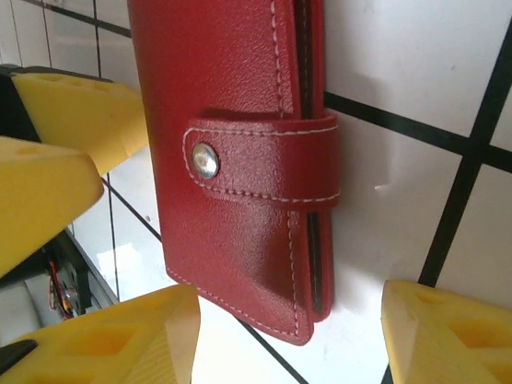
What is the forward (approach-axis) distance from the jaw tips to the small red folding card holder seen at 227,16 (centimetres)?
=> 2.4 cm.
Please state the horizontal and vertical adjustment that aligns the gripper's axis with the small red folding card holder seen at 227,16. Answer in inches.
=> Shift 0.6 in left and 2.6 in up.
